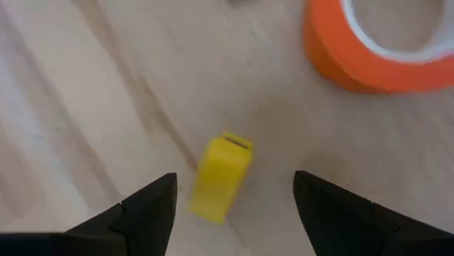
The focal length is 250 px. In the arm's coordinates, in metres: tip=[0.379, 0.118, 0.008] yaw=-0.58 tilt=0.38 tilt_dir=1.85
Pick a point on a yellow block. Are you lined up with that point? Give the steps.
Yellow block: at (227, 157)
Spot straight below the gripper: (235, 181)
Error right in the image ≈ -0.001 m
Error up in the image ≈ 0.012 m
Image right, in the arm's axes = (cos(yaw), sin(yaw)) = (cos(-0.58), sin(-0.58)) = (0.836, -0.548)
Image up, in the arm's axes = (-sin(yaw), cos(yaw)) = (0.548, 0.836)
Move = error right * image right + error up * image up = -0.001 * (0.836, -0.548) + 0.012 * (0.548, 0.836) = (0.006, 0.011) m
Goal = tip + move = (0.379, 0.118) + (0.006, 0.011) = (0.385, 0.129) m
Distance to move = sqrt(0.006^2 + 0.011^2) = 0.013 m
Lined up (within 0.02 m)? 0.013 < 0.02, so yes
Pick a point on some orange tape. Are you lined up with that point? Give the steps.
Orange tape: at (368, 69)
Spot straight below the gripper: (235, 181)
Error right in the image ≈ 0.045 m
Error up in the image ≈ 0.045 m
Image right, in the arm's axes = (cos(yaw), sin(yaw)) = (cos(-0.58), sin(-0.58)) = (0.836, -0.548)
Image up, in the arm's axes = (-sin(yaw), cos(yaw)) = (0.548, 0.836)
Move = error right * image right + error up * image up = 0.045 * (0.836, -0.548) + 0.045 * (0.548, 0.836) = (0.062, 0.013) m
Goal = tip + move = (0.379, 0.118) + (0.062, 0.013) = (0.441, 0.131) m
Distance to move = sqrt(0.062^2 + 0.013^2) = 0.063 m
Lined up (within 0.02 m)? 0.063 >= 0.02, so no
